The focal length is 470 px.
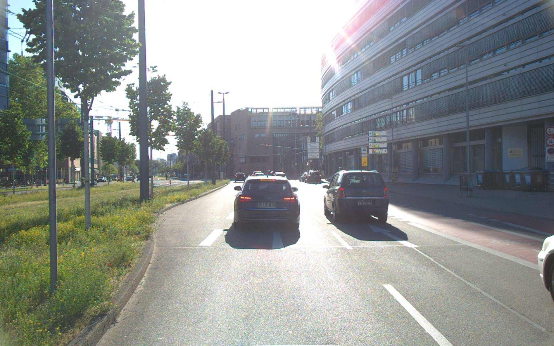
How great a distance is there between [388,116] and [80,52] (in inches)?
1760

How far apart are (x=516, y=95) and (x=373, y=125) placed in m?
24.9

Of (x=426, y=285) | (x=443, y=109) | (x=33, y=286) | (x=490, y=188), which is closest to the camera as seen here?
(x=33, y=286)

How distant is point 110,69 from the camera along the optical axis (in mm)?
10543

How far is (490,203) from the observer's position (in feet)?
75.3

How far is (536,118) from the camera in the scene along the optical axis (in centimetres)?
2935

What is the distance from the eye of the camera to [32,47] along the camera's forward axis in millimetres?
9940

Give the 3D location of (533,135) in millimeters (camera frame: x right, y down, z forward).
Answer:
(18460, -2598, 33861)

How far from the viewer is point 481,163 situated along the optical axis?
121ft

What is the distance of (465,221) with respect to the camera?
609 inches

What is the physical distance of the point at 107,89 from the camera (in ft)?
35.0

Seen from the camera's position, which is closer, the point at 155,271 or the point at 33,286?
the point at 33,286

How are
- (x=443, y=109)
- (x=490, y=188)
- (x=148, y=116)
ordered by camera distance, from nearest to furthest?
(x=148, y=116) < (x=490, y=188) < (x=443, y=109)

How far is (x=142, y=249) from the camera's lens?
28.3 feet

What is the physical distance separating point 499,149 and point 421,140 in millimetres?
12293

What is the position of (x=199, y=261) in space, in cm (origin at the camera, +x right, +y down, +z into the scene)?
(-137, 149, 836)

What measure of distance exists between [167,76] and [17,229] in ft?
40.2

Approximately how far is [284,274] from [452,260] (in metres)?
3.16

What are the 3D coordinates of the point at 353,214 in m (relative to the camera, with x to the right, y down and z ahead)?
(2.32, 1.20, 14.44)

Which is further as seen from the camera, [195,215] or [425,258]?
[195,215]

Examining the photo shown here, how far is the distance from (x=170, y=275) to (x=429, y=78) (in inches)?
1556

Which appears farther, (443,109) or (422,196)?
(443,109)

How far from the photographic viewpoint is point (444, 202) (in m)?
24.8
